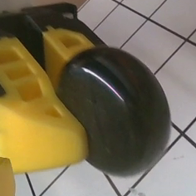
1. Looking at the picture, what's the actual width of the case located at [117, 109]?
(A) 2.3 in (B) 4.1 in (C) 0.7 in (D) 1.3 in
D
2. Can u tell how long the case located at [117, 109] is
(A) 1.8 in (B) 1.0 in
A
